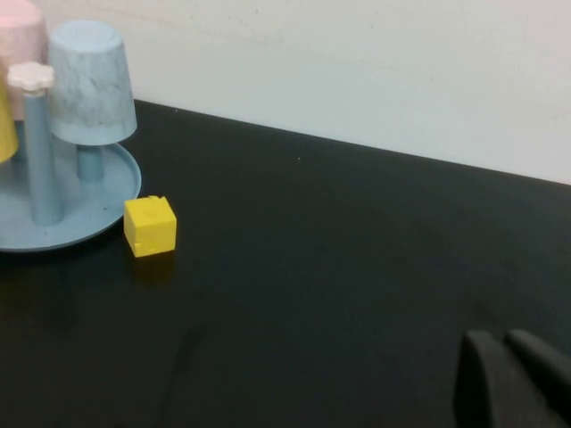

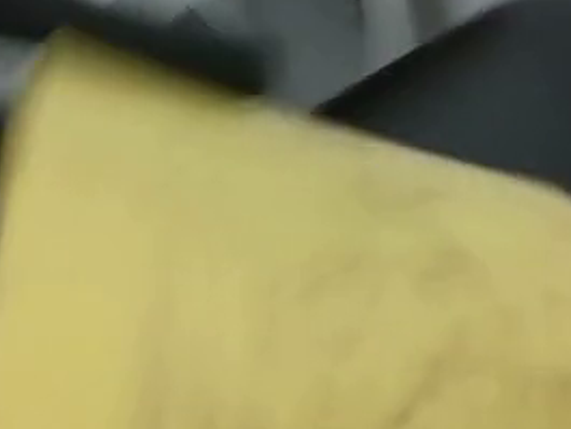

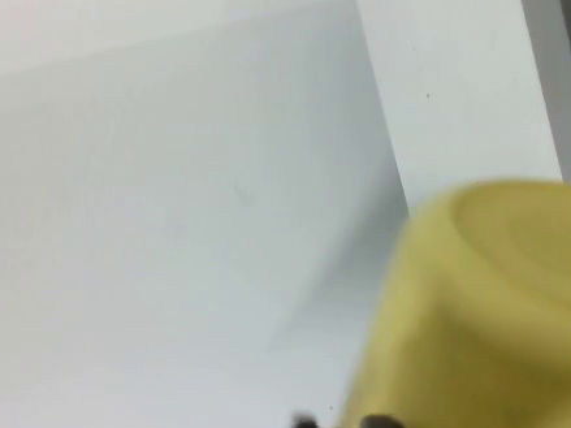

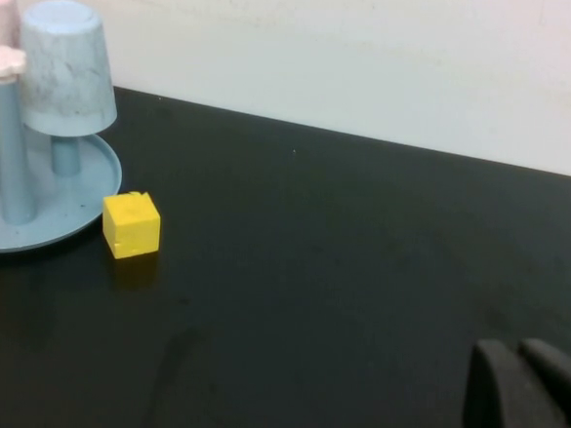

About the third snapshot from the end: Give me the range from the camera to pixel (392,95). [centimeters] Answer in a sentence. I'd say 75.8 centimeters.
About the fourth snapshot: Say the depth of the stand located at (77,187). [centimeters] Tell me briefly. Approximately 49.4 centimeters.
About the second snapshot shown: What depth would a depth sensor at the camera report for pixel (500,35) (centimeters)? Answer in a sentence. It's roughly 77.1 centimeters from the lens.
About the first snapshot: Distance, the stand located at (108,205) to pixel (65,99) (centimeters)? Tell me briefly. Looks like 10.5 centimeters.
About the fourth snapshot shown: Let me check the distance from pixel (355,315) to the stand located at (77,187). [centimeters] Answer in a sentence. That's roughly 25.2 centimeters.
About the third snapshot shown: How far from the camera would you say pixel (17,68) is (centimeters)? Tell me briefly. Approximately 100.0 centimeters.
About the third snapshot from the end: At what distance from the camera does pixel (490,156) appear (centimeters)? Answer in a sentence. I'd say 70.0 centimeters.
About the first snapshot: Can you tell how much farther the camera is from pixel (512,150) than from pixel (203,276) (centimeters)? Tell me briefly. Around 19.6 centimeters deeper.
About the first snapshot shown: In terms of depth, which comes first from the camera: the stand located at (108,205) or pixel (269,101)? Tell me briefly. The stand located at (108,205).
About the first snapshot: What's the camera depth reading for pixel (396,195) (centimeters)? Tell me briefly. 59.4 centimeters from the camera.
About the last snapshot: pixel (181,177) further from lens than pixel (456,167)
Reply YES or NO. NO
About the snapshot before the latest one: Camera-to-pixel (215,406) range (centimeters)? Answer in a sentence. It's 108.3 centimeters away.
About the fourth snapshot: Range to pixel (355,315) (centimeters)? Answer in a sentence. The camera is 46.0 centimeters from pixel (355,315).
